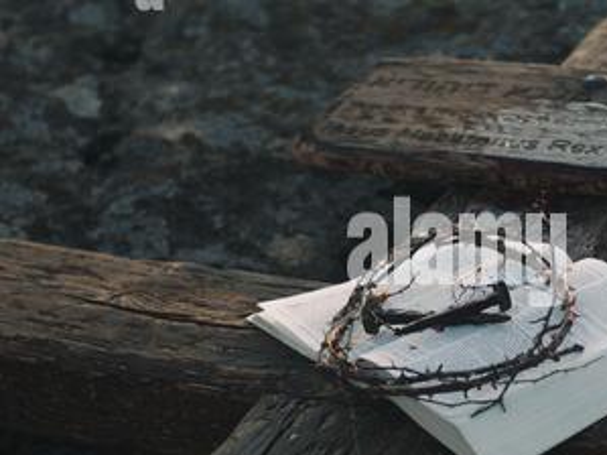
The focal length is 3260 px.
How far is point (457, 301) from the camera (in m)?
2.705
